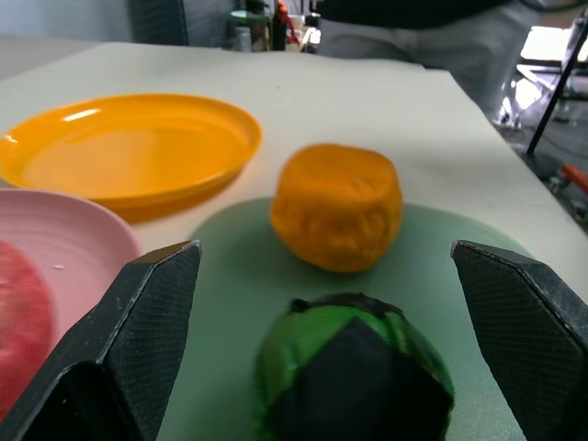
Question: The green ball at (353, 367) is how far from the camera?
Options: 9.5 centimetres | 5.2 centimetres | 17.2 centimetres
Answer: 9.5 centimetres

Question: The spot at (312, 390) is how far from the camera?
Options: 13.8 centimetres | 4.1 centimetres | 9.2 centimetres | 6.1 centimetres
Answer: 9.2 centimetres

Question: The spot at (515, 170) is how far from the camera?
Options: 3.4 centimetres | 31.3 centimetres | 15.0 centimetres | 7.2 centimetres
Answer: 31.3 centimetres

